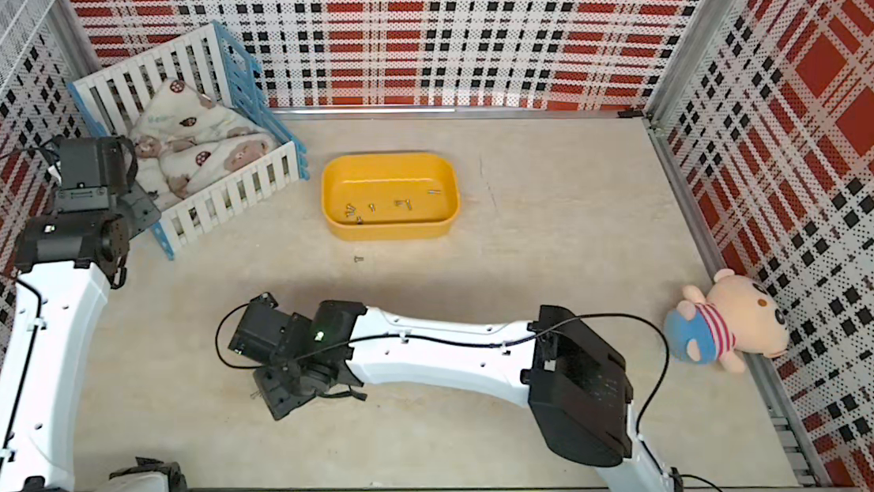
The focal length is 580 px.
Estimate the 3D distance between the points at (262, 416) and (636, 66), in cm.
98.1
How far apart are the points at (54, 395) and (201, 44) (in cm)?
80.0
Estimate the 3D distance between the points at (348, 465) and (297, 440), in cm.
8.1
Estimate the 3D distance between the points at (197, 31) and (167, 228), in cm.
39.1
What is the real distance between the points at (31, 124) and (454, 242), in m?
0.768
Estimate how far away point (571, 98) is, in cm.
126.6
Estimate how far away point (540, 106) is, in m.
1.272
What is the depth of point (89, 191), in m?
0.569
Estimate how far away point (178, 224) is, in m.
0.983
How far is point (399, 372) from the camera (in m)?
0.549
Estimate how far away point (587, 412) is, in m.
0.481
